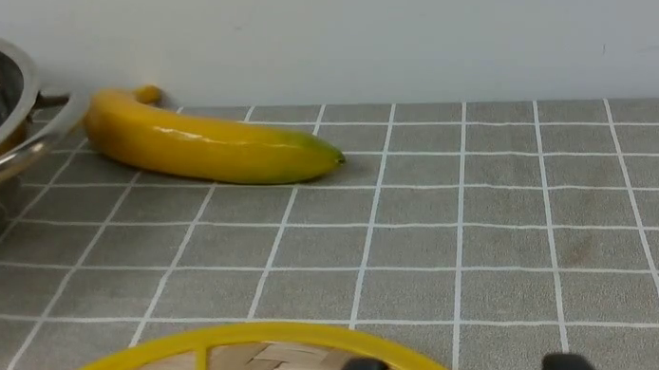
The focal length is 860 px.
how far is the surface at (x=32, y=369) from the surface at (x=448, y=262) in real life
In millimetres, please. Roughly is fine. ~193 mm
Which has the larger distance to the camera, the surface at (x=130, y=267) or the surface at (x=452, y=333)? the surface at (x=130, y=267)
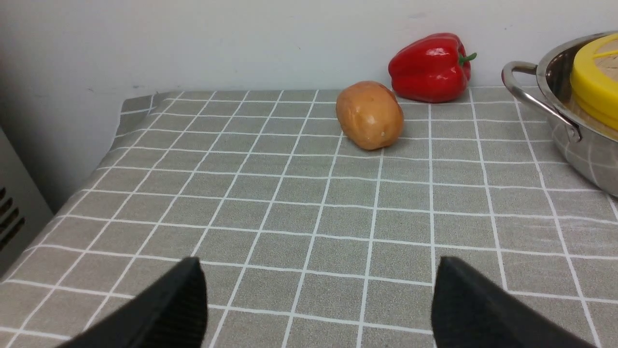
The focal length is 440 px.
how far is the surface at (x=413, y=161) from the surface at (x=75, y=242) in real life
In millimetres, please. Roughly is fine. ~308 mm
Which has the larger distance to the camera, the surface at (x=221, y=307) or the surface at (x=413, y=161)? the surface at (x=413, y=161)
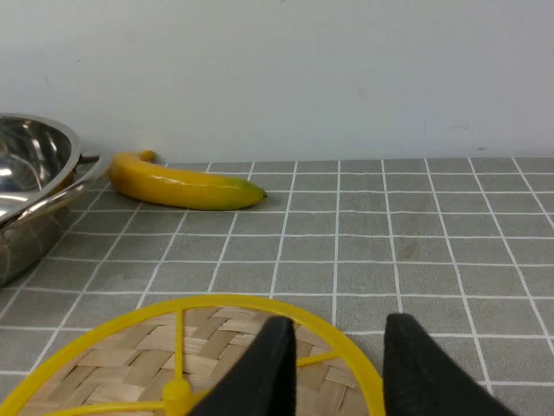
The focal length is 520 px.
how far is the surface at (x=237, y=138) from the surface at (x=347, y=299) in real life
In millimetres, please. Roughly is fine. ~267 mm
Which has the larger distance to the camera, the surface at (x=124, y=33) or the surface at (x=347, y=299)? the surface at (x=124, y=33)
